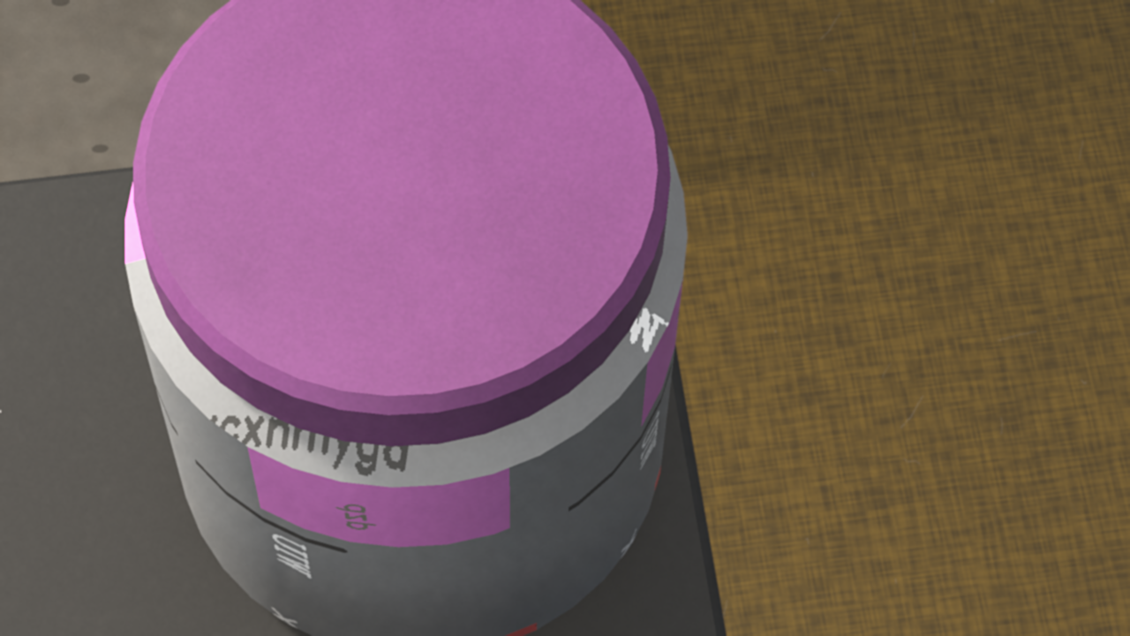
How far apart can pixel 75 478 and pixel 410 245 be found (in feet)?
0.388

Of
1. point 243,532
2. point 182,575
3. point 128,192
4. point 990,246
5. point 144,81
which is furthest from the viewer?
point 990,246

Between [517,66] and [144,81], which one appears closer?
[517,66]

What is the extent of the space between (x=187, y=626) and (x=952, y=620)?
0.739 metres

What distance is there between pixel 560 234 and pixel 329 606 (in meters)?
0.089

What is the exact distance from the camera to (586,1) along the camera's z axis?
4.319 ft

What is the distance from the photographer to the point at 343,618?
1.527ft

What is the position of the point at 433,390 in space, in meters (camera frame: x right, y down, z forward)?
(-0.018, 0.010, 0.396)

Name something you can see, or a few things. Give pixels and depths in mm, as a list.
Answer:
- jar (410, 305): 401 mm

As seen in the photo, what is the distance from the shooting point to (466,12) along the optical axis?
1.387 ft

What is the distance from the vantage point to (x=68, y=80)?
1.114 m

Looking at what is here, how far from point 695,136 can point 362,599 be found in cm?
84.6

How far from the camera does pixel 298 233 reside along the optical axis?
40.6 cm

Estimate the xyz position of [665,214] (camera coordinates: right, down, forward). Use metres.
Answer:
(0.014, -0.015, 0.410)

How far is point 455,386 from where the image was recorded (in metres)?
0.396

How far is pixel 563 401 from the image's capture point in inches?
16.26

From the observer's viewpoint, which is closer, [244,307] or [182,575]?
[244,307]

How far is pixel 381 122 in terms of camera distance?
1.359 ft
